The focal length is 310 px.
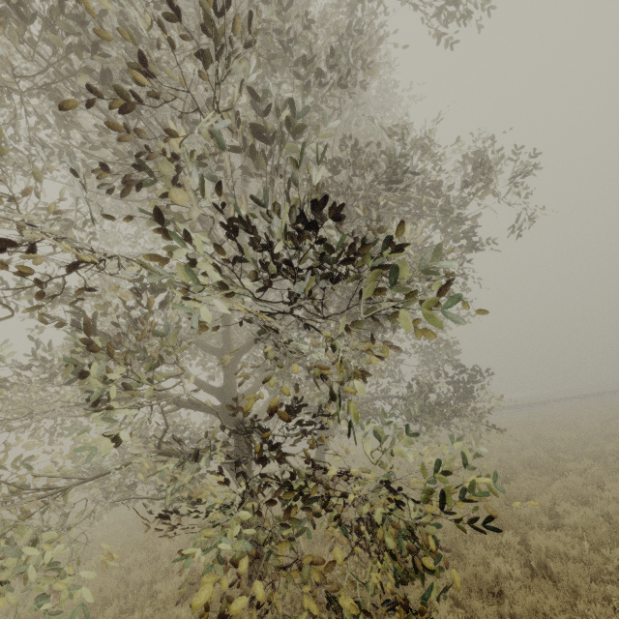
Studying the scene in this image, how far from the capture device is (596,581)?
17.6 ft

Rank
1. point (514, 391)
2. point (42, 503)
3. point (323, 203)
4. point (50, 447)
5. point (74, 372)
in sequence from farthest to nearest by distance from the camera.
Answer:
point (514, 391) > point (50, 447) > point (42, 503) > point (74, 372) > point (323, 203)

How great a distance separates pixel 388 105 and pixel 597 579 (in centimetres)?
1443

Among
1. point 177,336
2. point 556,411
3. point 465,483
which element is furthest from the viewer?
point 556,411

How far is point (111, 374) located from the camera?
3.14 meters

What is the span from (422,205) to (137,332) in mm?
8279

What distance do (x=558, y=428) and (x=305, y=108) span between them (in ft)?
72.9

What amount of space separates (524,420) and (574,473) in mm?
13879

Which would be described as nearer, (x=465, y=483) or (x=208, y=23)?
(x=208, y=23)

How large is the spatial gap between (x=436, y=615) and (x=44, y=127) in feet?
32.0

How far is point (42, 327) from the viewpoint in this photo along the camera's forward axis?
543cm

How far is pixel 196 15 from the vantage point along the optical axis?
3.55 metres

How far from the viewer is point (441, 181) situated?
22.9 feet

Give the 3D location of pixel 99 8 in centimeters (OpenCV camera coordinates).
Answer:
(-422, -604, 621)

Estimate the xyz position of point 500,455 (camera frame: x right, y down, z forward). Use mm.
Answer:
(8491, 6470, 13758)

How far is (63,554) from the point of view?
884 centimetres

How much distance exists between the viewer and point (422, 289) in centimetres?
647

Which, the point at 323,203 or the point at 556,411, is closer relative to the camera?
the point at 323,203

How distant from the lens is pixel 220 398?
733 centimetres

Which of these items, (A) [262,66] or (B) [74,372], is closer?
(B) [74,372]

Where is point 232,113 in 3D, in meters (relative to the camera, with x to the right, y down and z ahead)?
(-0.81, -2.05, 3.24)

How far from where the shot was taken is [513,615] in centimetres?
489

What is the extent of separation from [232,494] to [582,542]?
7759 mm
